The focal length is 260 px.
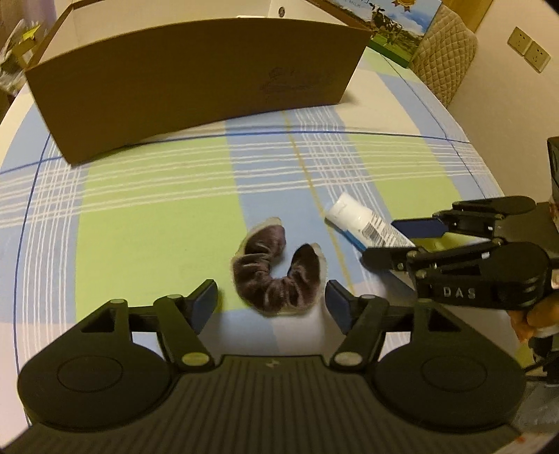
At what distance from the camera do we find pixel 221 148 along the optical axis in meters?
0.25

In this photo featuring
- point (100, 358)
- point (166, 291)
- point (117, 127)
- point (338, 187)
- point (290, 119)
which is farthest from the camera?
point (290, 119)

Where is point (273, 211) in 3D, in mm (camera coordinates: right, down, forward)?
(0, -9, 223)

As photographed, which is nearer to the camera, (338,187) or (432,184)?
(338,187)

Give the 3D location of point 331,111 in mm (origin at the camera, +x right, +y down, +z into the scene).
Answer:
(75, -142, 309)

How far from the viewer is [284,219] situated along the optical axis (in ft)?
0.72

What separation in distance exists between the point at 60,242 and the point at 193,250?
4.85 inches

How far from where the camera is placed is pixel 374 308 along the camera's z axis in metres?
0.09

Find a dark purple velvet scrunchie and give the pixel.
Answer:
(276, 276)

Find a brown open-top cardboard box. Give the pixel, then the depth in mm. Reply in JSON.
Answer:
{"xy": [196, 84], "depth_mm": 203}

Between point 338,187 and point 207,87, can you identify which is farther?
point 338,187

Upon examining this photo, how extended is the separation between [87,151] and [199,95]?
0.403 feet

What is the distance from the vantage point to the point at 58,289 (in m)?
0.15

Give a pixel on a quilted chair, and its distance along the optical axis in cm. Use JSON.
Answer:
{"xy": [447, 52], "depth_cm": 58.5}

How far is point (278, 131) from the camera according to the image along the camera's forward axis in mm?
273

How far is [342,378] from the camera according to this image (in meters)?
0.05

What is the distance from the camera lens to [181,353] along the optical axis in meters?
0.06

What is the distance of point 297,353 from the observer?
16.7 cm

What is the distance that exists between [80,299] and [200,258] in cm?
10.3
